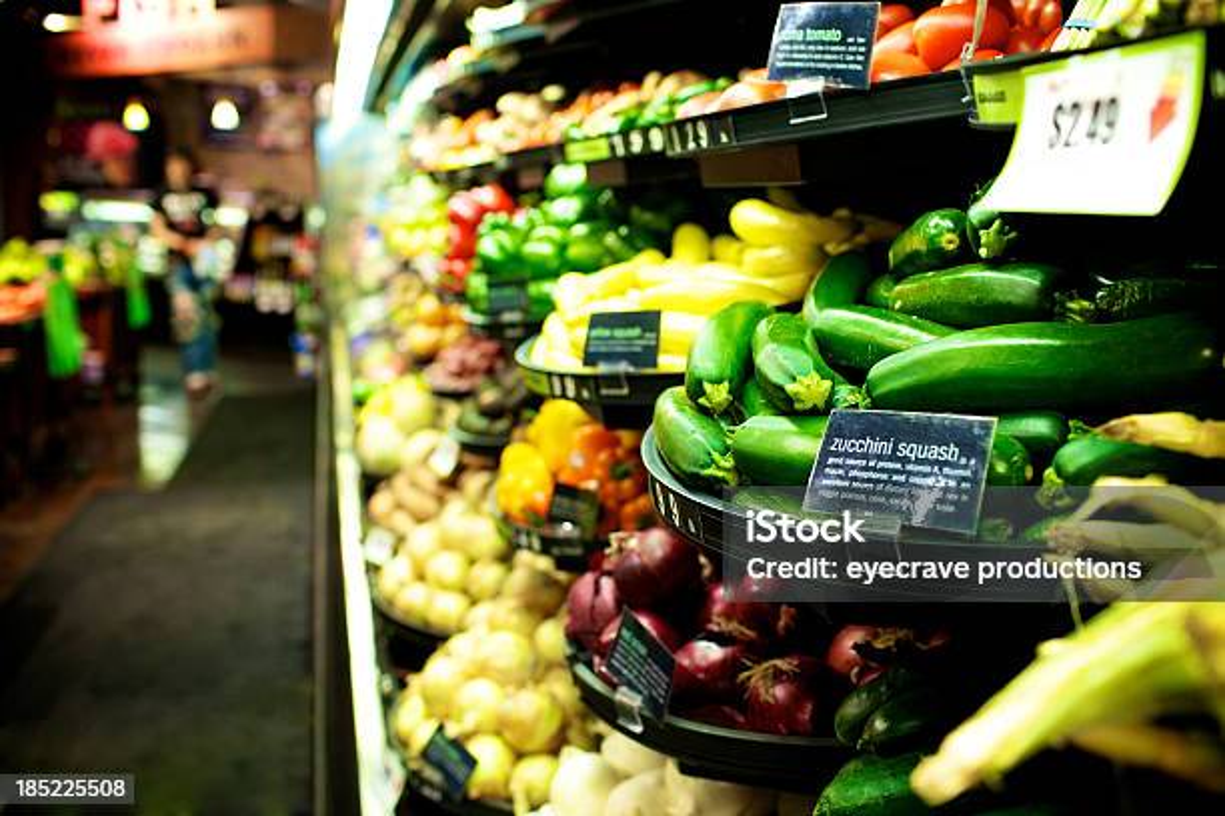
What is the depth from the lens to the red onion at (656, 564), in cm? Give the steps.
Edge pixels: (611, 568), (701, 569)
Physical span across the line of sight ≈ 15.2 cm
Span in pixels = √((701 - 611)² + (569 - 568)²) = 90 px
Focal length ≈ 1170 px
Distance = focal length · physical span / span in pixels = 1170 · 15.2 / 90 = 197.6 cm
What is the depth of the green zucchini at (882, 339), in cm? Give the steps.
Edge pixels: (815, 311), (941, 337)
Physical span across the line of sight ≈ 14.7 cm
Span in pixels = √((941 - 815)² + (337 - 311)²) = 129 px
Distance = focal length · physical span / span in pixels = 1170 · 14.7 / 129 = 133.3 cm
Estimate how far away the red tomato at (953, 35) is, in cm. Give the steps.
Edge pixels: (916, 48), (1007, 17)
Physical span across the line of sight ≈ 12.6 cm
Span in pixels = √((1007 - 916)² + (48 - 17)²) = 96 px
Distance = focal length · physical span / span in pixels = 1170 · 12.6 / 96 = 153.6 cm
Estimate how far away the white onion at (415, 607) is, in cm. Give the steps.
Edge pixels: (419, 580), (409, 624)
Physical span across the line of sight ≈ 11.9 cm
Span in pixels = √((419 - 409)² + (624 - 580)²) = 45 px
Distance = focal length · physical span / span in pixels = 1170 · 11.9 / 45 = 309.4 cm
